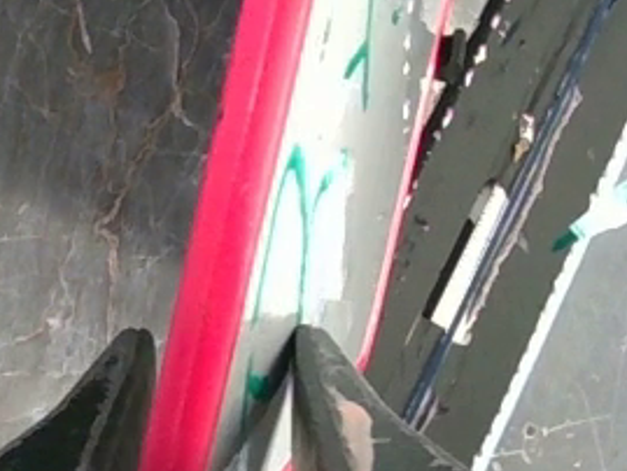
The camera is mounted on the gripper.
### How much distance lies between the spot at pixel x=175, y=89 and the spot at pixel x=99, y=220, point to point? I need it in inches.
approx 2.0 in

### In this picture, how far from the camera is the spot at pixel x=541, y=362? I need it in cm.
Close to 50.2 cm.

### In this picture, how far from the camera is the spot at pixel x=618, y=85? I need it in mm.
Close to 512 mm.

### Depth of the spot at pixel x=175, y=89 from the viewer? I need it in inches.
I'd estimate 13.3 in.

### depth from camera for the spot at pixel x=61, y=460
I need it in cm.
Looks like 9.4 cm.

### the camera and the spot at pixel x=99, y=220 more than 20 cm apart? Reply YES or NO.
YES

